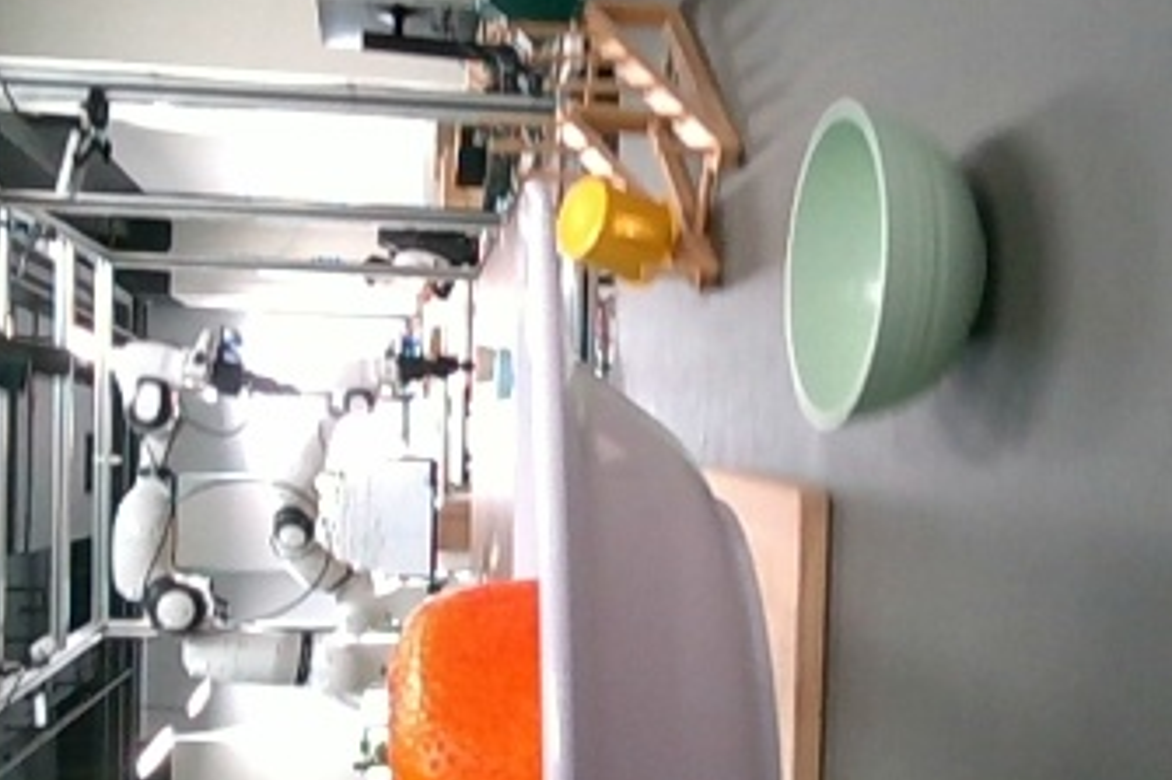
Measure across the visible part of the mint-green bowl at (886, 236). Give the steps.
Actual span ≈ 11.5 cm
Edge pixels: (885, 117), (885, 407)
Apparent span = 407 - 117 = 290 px
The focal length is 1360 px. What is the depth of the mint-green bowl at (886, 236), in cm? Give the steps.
Distance = focal length · actual span / apparent span = 1360 · 11.5 / 290 = 53.9 cm
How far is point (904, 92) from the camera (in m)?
0.641
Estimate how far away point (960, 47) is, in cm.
57.6
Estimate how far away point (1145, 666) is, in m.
0.424
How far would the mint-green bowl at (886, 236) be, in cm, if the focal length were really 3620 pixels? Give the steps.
Distance = focal length · actual span / apparent span = 3620 · 11.5 / 290 = 143.6 cm
